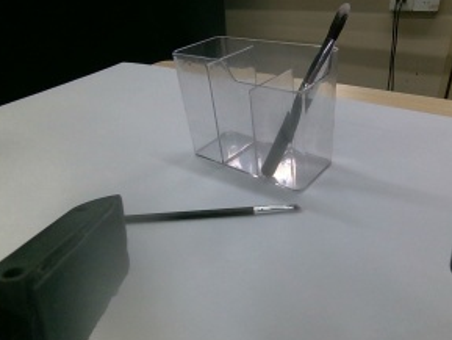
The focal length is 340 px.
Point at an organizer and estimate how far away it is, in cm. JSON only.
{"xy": [243, 112], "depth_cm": 26.5}
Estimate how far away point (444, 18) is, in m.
1.22
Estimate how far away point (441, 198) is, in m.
0.26
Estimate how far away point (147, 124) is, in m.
0.41
